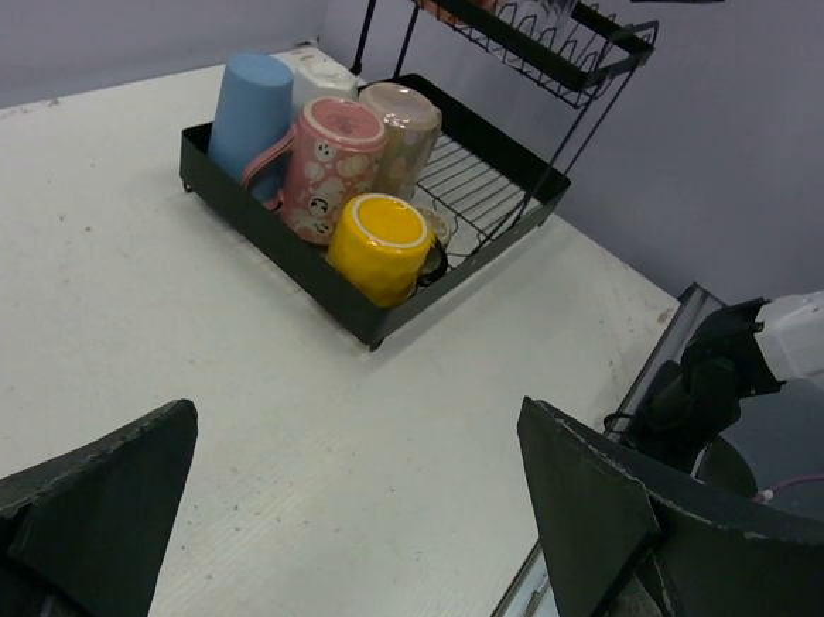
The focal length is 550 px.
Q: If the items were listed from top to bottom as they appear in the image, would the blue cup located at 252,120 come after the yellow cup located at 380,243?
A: No
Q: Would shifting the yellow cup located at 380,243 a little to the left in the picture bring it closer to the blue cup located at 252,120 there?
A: Yes
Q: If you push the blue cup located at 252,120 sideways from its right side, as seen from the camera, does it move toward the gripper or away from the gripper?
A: Away from the gripper
